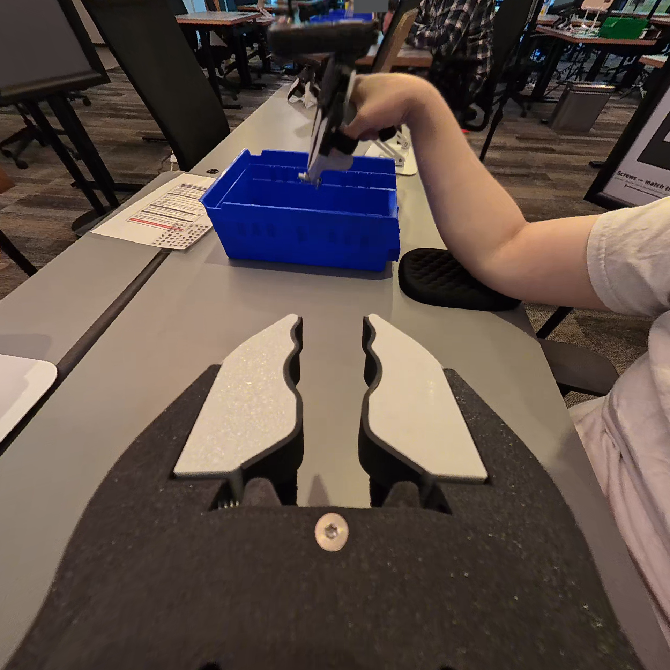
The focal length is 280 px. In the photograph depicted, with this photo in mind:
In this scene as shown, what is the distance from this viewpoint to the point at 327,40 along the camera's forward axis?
12.67 inches

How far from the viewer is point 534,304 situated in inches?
57.74

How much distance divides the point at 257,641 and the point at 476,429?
6.1 cm

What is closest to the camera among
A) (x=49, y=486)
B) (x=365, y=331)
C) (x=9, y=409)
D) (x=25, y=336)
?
(x=365, y=331)

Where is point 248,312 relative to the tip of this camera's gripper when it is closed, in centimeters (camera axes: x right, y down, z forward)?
(-12.3, -2.5, 25.8)

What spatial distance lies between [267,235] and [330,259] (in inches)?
4.03

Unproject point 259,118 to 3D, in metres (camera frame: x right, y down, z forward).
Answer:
(-0.293, -0.840, 1.092)

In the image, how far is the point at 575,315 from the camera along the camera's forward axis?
1.425 m

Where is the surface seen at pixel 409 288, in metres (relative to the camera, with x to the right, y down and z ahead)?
(0.112, -0.070, 0.424)

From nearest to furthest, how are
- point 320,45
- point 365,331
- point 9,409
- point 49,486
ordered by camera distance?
point 365,331 → point 49,486 → point 9,409 → point 320,45

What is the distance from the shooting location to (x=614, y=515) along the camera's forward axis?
0.268m

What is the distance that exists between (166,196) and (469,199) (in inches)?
23.73

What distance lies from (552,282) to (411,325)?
173 millimetres

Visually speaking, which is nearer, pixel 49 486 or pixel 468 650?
pixel 468 650

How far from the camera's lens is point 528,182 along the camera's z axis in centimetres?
237.1

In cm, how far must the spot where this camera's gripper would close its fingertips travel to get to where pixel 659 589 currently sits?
35.5

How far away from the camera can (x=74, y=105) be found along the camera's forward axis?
346.8 cm

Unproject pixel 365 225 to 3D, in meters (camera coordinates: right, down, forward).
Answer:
(0.043, -0.153, 0.393)

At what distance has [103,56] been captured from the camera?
4.521 meters

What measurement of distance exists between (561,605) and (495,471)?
23 mm

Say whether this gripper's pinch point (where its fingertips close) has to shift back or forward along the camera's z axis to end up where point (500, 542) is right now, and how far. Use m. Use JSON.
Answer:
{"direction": "back", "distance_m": 0.092}

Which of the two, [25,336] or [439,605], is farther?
[25,336]

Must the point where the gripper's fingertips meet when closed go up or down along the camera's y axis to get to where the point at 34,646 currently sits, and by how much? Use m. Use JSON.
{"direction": "down", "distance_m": 0.052}

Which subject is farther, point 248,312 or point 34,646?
point 248,312

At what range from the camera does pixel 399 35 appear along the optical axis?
64.9 cm

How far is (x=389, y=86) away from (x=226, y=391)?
436 mm

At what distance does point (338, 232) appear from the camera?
16.09 inches
